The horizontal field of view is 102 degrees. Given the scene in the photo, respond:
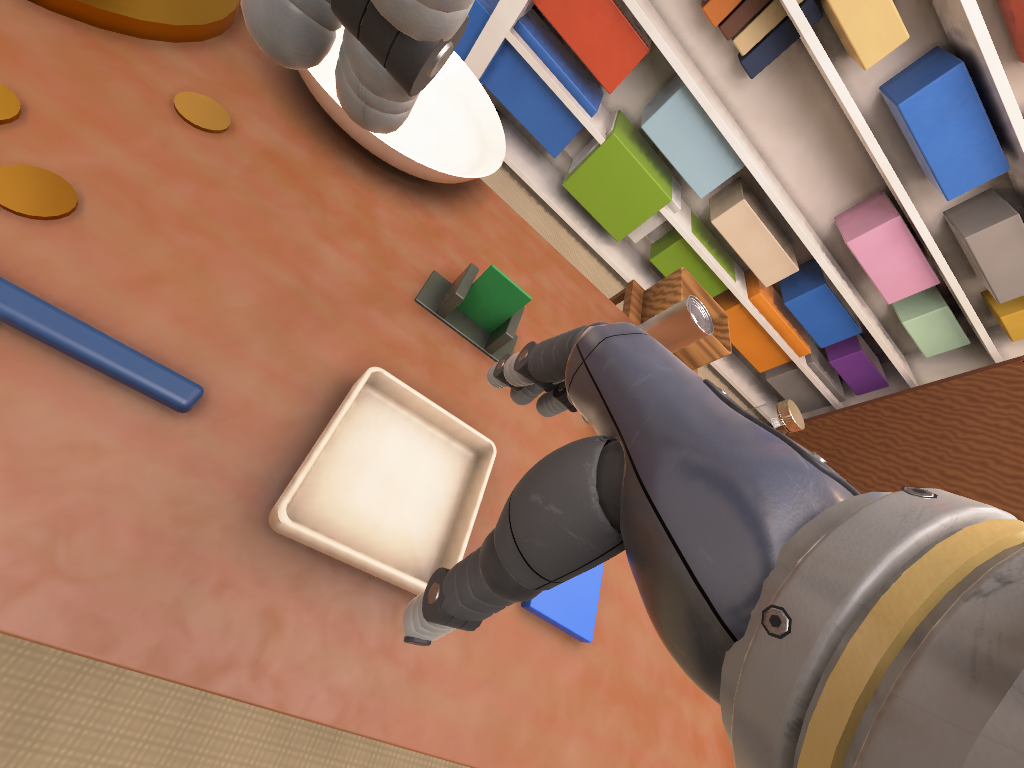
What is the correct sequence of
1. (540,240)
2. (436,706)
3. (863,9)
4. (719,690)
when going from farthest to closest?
(863,9), (540,240), (436,706), (719,690)

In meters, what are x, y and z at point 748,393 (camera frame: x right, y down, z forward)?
(1.692, 0.068, 2.982)

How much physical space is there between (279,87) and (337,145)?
0.082 metres

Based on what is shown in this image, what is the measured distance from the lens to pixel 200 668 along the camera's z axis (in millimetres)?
260

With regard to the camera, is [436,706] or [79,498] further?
[436,706]

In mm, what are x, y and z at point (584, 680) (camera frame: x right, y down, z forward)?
(74, 304, 427)

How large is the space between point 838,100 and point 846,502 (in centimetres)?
253.8

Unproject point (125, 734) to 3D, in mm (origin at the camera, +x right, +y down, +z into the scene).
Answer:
(-673, 610, 726)

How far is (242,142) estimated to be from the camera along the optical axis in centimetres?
42.1

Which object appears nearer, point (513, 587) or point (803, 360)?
point (513, 587)

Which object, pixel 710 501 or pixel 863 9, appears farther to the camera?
pixel 863 9

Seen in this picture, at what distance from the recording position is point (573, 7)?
5.558 feet

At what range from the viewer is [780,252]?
222.2cm

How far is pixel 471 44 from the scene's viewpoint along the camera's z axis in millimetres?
1852

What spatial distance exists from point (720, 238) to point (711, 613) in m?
2.876

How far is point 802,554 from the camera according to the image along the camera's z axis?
62mm

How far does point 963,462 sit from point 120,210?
3066 millimetres

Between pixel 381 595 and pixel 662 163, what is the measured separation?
2.516m

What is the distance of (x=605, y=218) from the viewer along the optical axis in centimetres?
225.7

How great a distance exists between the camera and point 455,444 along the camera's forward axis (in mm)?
433

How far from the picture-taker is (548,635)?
1.381 ft

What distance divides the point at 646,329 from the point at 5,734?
1205mm

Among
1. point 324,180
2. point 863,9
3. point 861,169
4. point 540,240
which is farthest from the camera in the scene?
point 861,169
